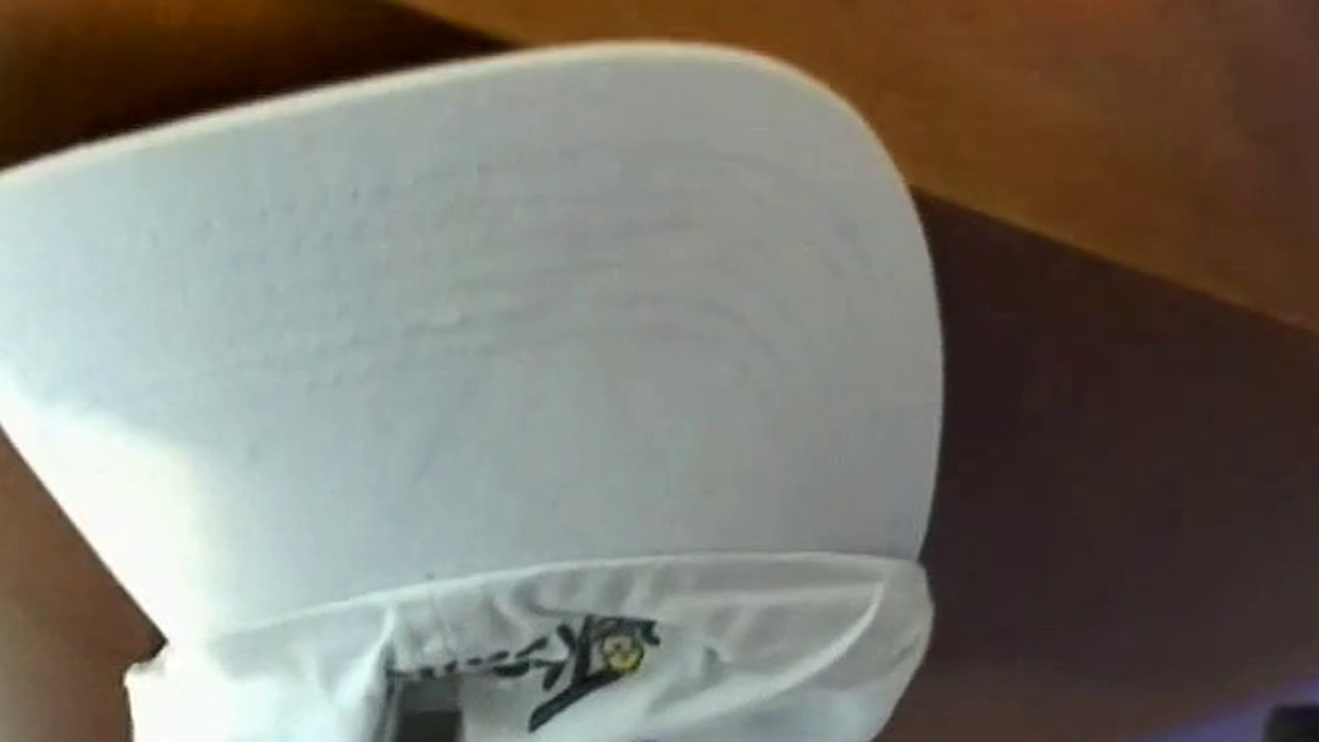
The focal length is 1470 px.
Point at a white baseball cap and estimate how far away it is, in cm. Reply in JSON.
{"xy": [444, 341], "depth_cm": 18.7}
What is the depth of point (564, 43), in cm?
18.4
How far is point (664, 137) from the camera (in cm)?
17.9
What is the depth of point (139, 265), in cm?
18.0
